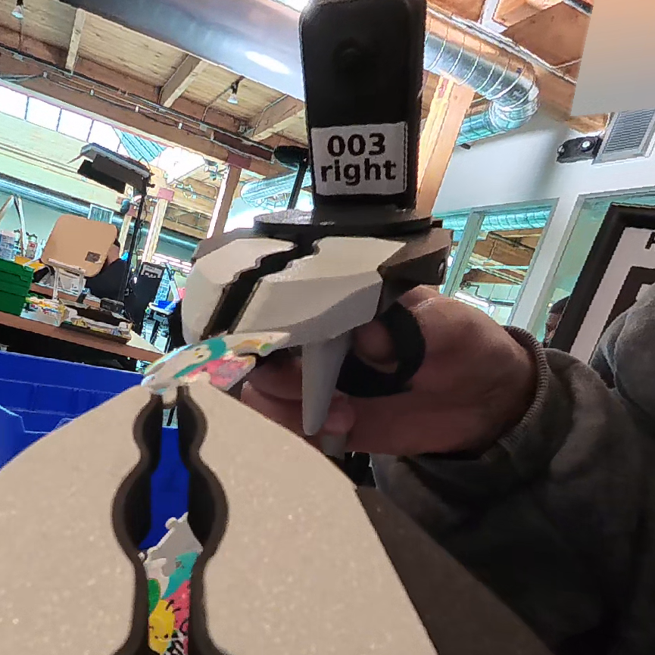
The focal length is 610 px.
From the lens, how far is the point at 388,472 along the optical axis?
0.369 metres

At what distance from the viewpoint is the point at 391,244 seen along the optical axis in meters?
0.230

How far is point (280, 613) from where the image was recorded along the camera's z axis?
0.070m

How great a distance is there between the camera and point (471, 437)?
31.4 cm

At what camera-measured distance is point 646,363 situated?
0.403 meters

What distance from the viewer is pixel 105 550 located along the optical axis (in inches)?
2.92

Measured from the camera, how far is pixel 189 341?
17.0 cm
